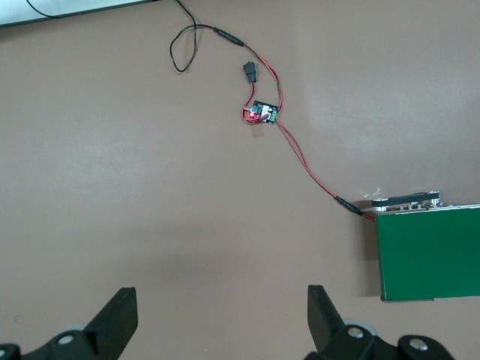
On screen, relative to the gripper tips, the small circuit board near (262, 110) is higher.
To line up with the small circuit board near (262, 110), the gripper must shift right.
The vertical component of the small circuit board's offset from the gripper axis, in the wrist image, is 16.7 cm up.
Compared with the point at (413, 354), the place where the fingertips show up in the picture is higher.
